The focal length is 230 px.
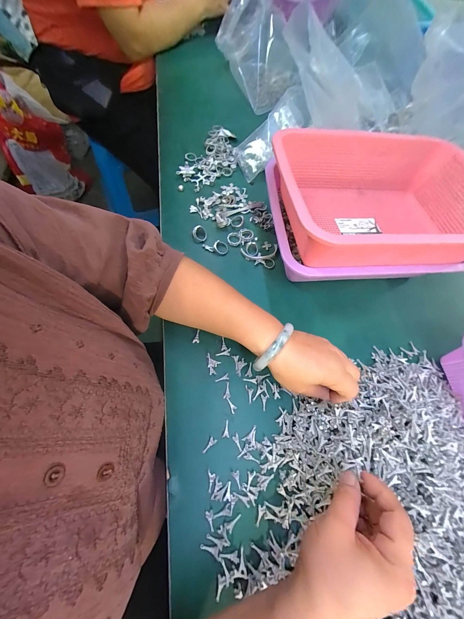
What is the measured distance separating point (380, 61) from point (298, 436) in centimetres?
77.5

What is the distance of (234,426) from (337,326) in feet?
0.713

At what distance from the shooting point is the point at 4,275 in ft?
0.513

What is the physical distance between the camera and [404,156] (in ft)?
1.218

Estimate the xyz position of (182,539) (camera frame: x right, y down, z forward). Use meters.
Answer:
(-0.055, 0.254, 0.251)

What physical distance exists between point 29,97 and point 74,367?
4.647 feet

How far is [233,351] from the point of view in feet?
1.079

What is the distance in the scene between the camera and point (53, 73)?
57.0 cm

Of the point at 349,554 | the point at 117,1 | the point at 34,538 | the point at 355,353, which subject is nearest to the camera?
the point at 34,538

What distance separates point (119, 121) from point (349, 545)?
941 millimetres

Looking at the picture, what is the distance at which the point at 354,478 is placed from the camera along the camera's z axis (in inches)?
8.70

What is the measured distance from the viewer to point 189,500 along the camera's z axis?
0.861ft

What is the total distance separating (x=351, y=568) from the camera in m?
0.164

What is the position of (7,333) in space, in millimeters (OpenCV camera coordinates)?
(-149, 16, 153)

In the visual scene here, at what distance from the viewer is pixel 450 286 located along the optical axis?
1.389 feet

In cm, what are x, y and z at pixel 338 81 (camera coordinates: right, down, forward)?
(17.5, -37.4, 38.2)

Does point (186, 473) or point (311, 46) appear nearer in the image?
point (186, 473)

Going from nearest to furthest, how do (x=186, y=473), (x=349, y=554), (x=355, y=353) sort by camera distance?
(x=349, y=554) → (x=186, y=473) → (x=355, y=353)

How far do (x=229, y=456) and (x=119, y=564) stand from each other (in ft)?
0.445

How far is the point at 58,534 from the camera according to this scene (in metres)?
0.153

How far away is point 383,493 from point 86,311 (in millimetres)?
307

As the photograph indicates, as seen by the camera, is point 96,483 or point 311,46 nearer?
point 96,483

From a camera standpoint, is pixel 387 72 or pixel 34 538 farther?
pixel 387 72
